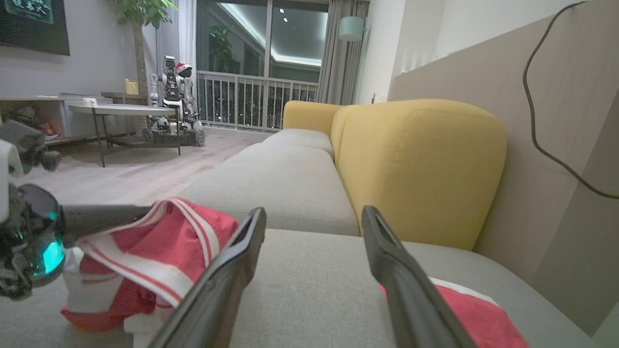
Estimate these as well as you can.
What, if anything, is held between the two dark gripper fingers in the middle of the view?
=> Nothing is held between the two fingers.
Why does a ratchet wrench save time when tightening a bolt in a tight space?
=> It can swing back without turning the bolt, so it need not be lifted off and reset after each stroke.
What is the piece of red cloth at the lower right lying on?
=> The grey sofa seat
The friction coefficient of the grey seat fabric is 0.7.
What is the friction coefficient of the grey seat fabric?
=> 0.7
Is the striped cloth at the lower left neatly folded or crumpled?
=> Crumpled
Which is the more distant of the low table located at <121, 111> and the yellow back cushion located at <415, 164>?
=> low table
